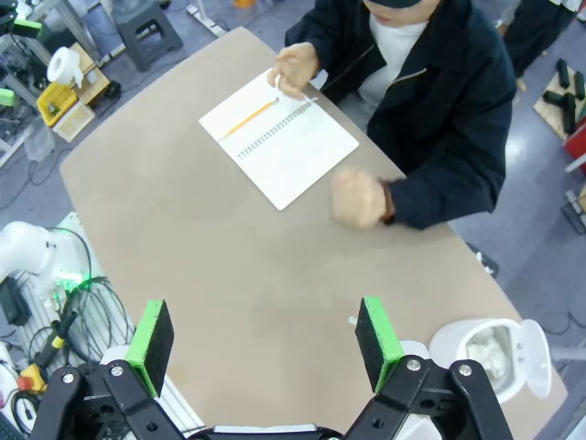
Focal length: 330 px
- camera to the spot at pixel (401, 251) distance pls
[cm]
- 59 cm.
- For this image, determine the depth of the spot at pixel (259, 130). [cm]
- 67 cm.
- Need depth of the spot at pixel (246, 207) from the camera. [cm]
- 63 cm.
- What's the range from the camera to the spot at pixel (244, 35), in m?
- 0.75 m.
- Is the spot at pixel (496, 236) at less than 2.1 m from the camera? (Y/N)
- Y.
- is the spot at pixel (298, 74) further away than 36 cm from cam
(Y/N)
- Y.
